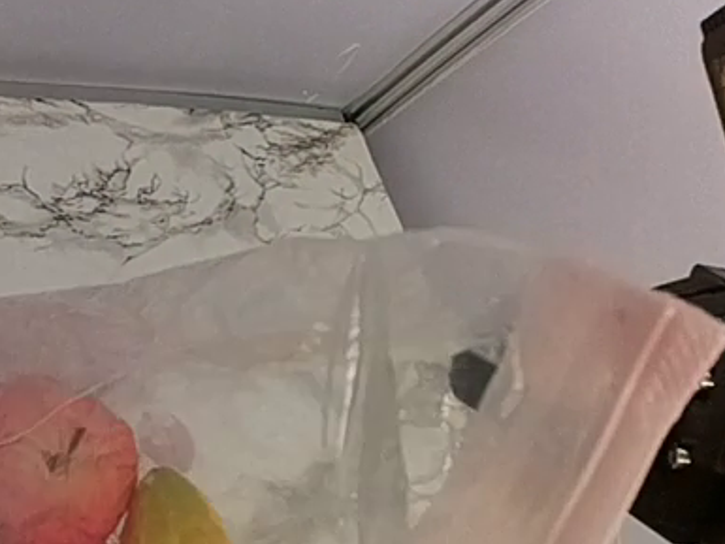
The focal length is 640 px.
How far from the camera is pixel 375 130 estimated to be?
2.516ft

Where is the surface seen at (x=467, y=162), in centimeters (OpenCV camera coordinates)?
(11.6, -12.1, 69.0)

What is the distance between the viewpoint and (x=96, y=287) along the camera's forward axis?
426mm

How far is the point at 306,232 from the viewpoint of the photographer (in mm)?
602

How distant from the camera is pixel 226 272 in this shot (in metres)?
0.50

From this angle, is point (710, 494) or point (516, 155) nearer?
point (710, 494)

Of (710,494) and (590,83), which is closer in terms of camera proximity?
(710,494)

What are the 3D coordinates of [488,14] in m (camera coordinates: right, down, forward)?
(0.133, -0.276, 0.633)

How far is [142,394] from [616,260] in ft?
1.47

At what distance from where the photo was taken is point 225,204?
1.791 feet

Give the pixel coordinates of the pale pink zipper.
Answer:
[614,454]

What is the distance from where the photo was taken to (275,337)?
46.6 centimetres

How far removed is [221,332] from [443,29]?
423 millimetres

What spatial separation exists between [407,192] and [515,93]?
6.98 inches

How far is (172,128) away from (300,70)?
166mm

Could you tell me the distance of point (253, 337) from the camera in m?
0.46

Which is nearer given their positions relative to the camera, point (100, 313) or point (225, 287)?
point (100, 313)

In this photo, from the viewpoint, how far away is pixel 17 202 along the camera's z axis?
40.8 cm
